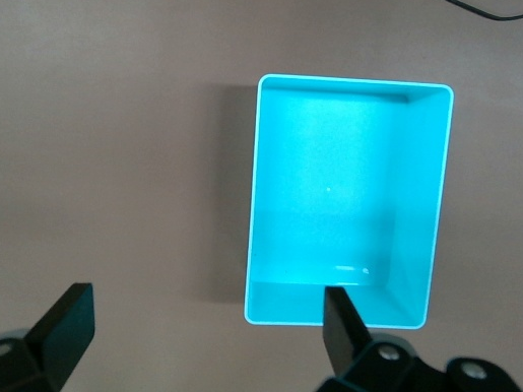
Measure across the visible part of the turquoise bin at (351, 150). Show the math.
True size ≈ 25.1 cm
Edge pixels: (252, 198), (438, 209)
Size in pixels = √((438 - 252)² + (209 - 198)²) = 186 px
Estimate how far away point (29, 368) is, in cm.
10.0
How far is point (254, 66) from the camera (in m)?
0.57
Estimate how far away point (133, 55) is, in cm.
56.0
